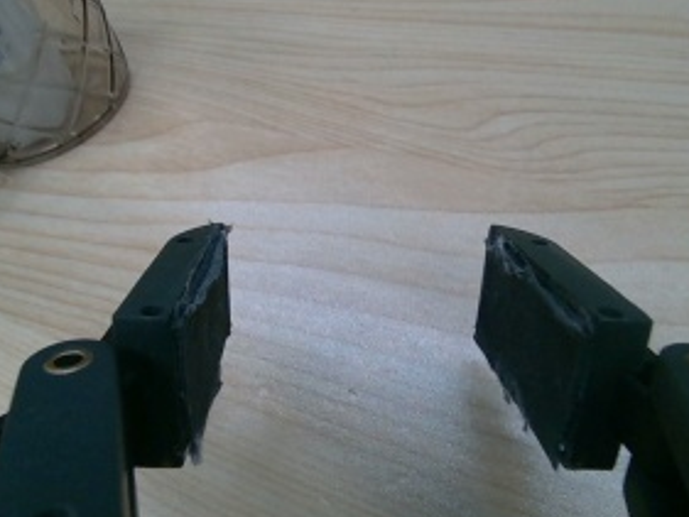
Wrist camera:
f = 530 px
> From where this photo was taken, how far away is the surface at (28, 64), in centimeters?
15.3
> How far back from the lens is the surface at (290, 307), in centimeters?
13.4
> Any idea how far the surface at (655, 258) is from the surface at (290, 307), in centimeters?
8.8
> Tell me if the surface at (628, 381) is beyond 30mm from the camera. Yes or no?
yes
